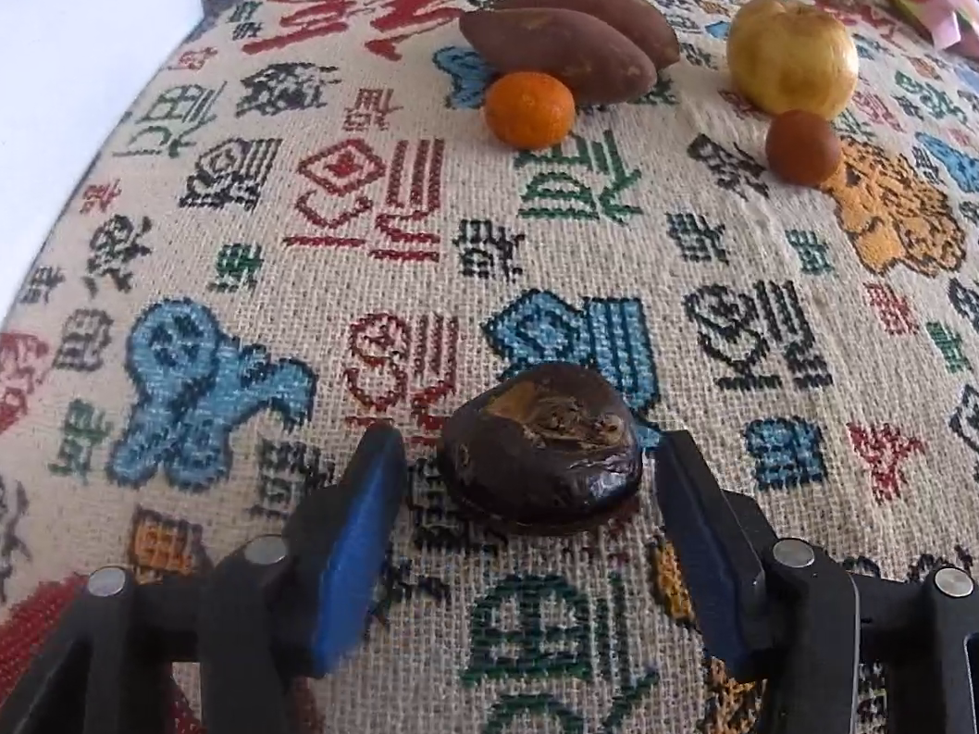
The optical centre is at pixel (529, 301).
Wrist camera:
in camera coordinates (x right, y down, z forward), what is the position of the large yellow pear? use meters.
[0.113, -0.101, 0.209]
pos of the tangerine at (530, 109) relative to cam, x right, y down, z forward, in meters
[0.002, -0.063, 0.189]
